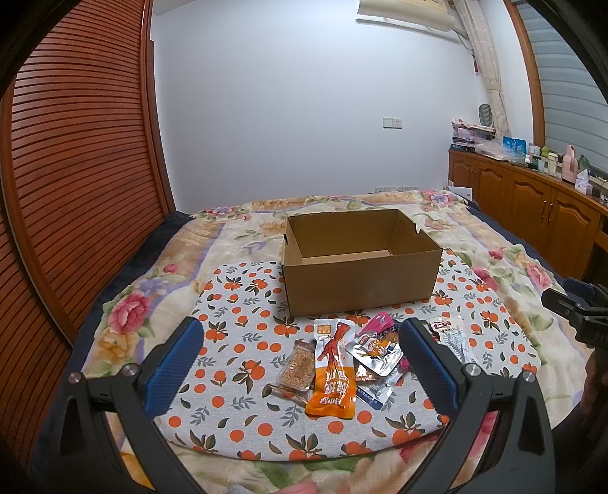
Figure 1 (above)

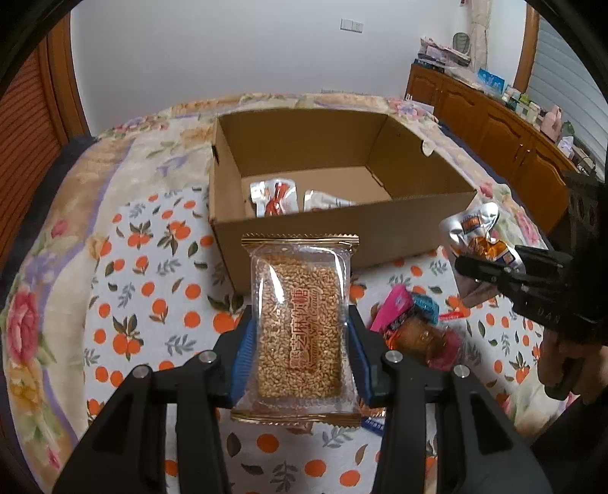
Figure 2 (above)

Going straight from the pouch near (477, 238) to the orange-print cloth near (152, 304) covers 34.8 centimeters.
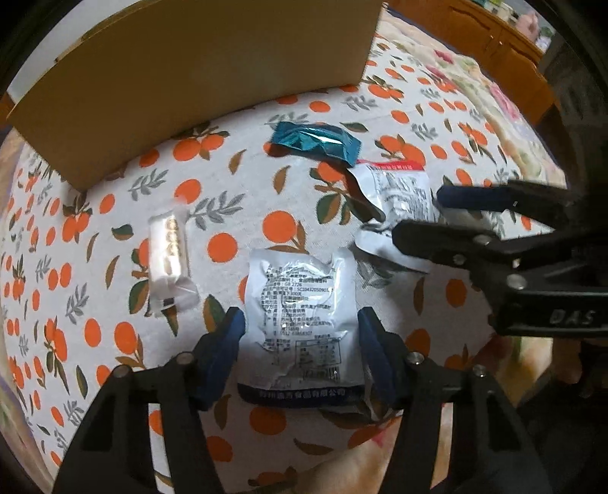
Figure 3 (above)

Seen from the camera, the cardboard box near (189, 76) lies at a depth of 11.6 centimeters.
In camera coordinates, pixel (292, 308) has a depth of 11.1 centimeters.
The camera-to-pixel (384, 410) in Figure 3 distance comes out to 11.1 centimeters.
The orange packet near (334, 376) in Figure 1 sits 30.0 centimeters from the camera.
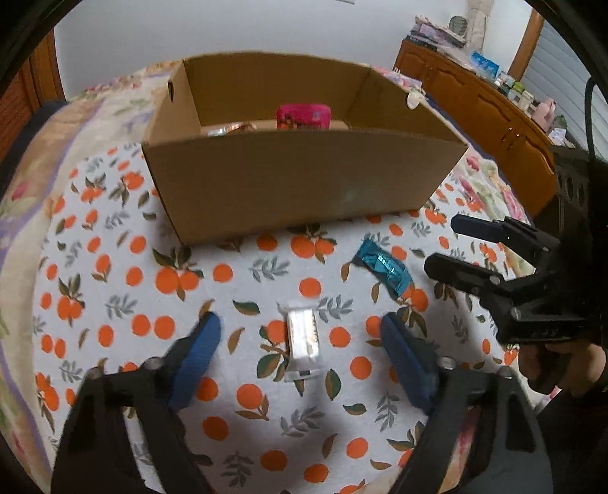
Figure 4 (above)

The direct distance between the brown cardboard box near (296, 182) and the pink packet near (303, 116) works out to 15.3 centimeters.
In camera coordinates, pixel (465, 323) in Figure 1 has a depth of 36.6 centimeters.
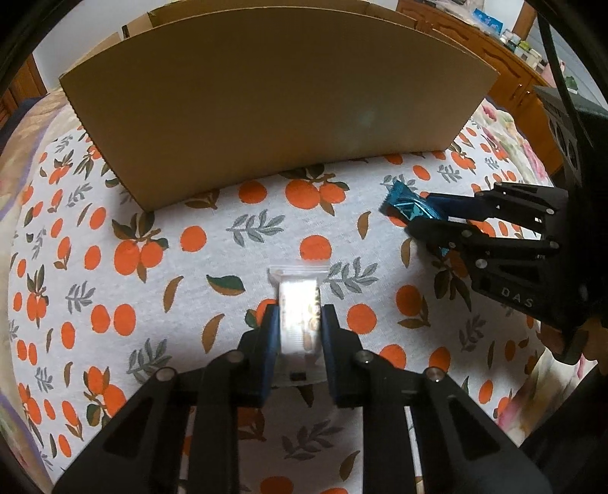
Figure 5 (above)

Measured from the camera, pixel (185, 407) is 6.4 centimeters away.
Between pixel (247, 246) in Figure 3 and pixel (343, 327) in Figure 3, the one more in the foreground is pixel (343, 327) in Figure 3.
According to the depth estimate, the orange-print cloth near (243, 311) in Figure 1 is 47.2 centimeters from the camera.
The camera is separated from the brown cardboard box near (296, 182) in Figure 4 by 17.6 centimeters.
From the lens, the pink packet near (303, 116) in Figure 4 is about 26.9 centimeters away.
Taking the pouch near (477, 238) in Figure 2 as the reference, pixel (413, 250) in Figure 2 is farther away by 14.4 centimeters.
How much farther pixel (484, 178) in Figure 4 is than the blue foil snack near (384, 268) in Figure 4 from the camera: 24.8 centimeters.
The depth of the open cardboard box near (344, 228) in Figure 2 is 20.4 centimeters.
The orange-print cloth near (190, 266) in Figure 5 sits 13.5 centimeters from the camera.
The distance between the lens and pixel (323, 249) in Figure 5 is 15.0 centimeters.
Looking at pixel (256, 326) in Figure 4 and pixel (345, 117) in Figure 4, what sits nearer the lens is pixel (256, 326) in Figure 4.
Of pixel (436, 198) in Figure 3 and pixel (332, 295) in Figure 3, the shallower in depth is pixel (332, 295) in Figure 3.
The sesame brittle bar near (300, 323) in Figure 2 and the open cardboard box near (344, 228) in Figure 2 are 11.9 centimeters apart.
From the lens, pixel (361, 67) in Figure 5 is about 9.4 centimeters away.
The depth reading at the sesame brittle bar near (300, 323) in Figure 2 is 10.6 centimeters.
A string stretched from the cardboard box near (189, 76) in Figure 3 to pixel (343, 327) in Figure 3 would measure 19.1 centimeters.
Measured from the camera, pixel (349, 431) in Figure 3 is 10.6 centimeters away.
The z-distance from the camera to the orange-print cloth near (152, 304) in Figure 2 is 23.7 centimeters.
